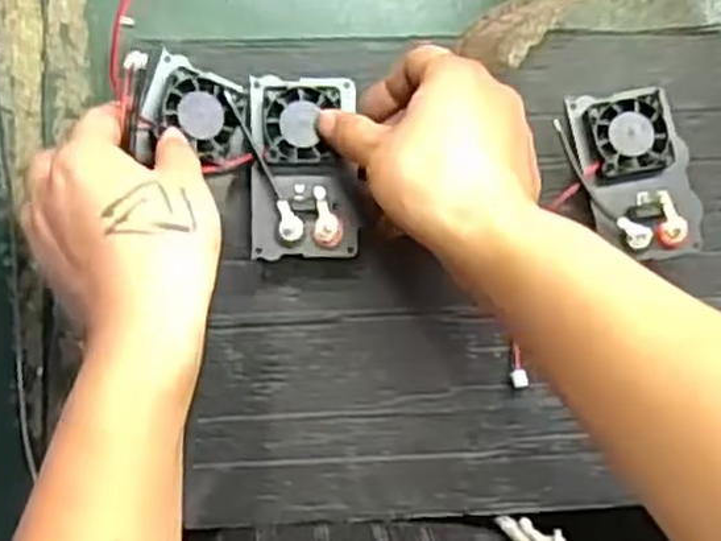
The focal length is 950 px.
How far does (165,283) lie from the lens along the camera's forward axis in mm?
374

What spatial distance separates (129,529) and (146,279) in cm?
9.8

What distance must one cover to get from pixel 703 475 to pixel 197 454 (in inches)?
11.37

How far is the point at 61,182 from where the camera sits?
0.395 m

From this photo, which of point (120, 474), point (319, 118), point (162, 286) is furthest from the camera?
point (319, 118)

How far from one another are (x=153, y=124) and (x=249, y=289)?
10.1 cm

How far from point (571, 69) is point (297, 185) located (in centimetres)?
16.3

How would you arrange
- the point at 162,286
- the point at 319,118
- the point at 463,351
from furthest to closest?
the point at 463,351 → the point at 319,118 → the point at 162,286

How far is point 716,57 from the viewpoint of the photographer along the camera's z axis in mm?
527

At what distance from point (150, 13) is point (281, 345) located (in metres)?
0.187

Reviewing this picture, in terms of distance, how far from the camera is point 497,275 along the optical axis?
0.368 meters

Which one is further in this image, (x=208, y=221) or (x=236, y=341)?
(x=236, y=341)

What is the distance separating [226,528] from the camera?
1.685 ft

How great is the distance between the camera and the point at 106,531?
323 mm

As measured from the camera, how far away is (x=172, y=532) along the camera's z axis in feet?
1.158

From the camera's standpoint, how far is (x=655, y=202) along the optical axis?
50.1 centimetres

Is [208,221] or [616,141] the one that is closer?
[208,221]

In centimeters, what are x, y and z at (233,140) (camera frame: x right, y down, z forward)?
(-6.4, -6.6, 47.9)

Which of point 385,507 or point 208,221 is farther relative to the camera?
point 385,507

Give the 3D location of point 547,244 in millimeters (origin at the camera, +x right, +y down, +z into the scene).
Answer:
(72, -10, 369)

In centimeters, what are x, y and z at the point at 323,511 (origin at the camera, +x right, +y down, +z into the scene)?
(-2.0, 13.1, 51.6)

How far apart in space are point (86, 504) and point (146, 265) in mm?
97

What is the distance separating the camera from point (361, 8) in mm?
506
